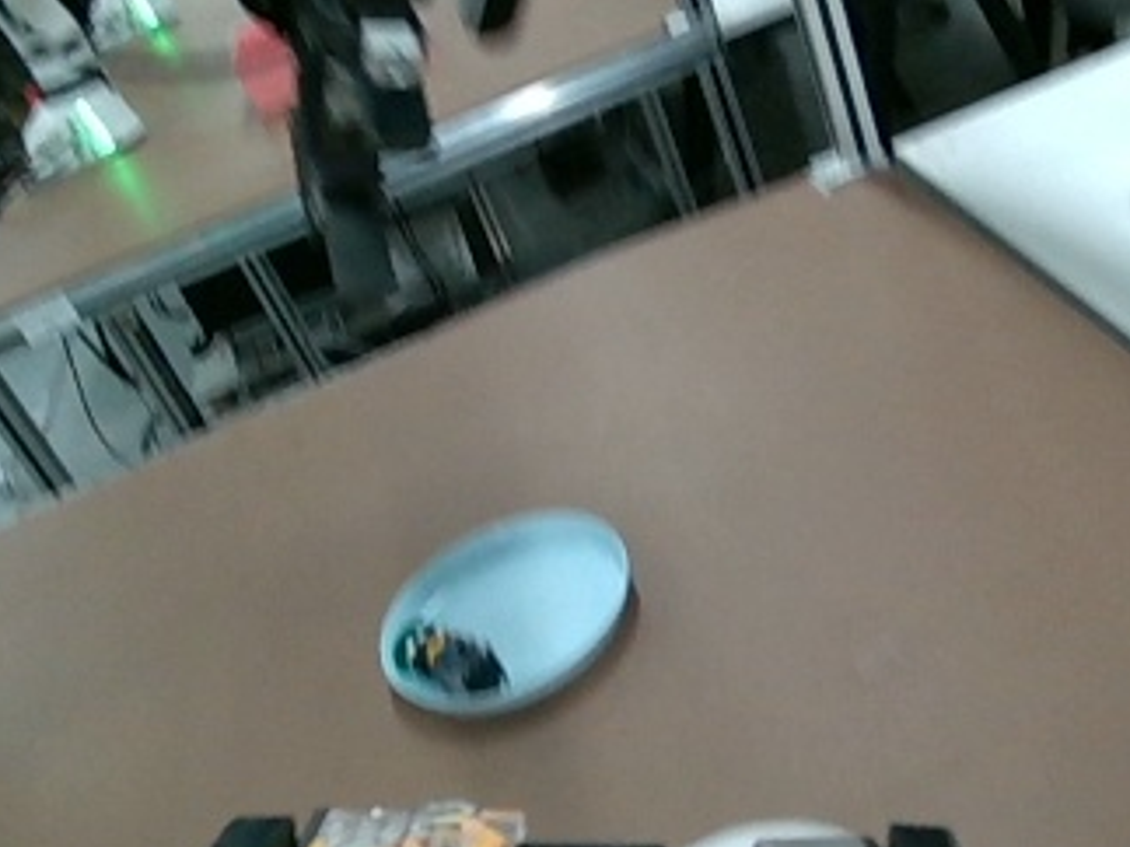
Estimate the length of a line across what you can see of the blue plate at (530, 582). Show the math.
True size ≈ 18.5 cm
Edge pixels: (386, 677), (627, 556)
Size in the image = √((627 − 386)² + (677 − 556)²) = 270 px
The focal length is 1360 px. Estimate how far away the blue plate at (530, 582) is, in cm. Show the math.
Distance = focal length × true size / size in the image = 1360 × 18.5 / 270 = 93.2 cm
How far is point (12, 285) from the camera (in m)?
2.022
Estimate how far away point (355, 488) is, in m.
1.181
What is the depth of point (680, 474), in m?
1.049
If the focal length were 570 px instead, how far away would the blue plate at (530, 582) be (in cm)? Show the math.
Distance = focal length × true size / size in the image = 570 × 18.5 / 270 = 39.1 cm
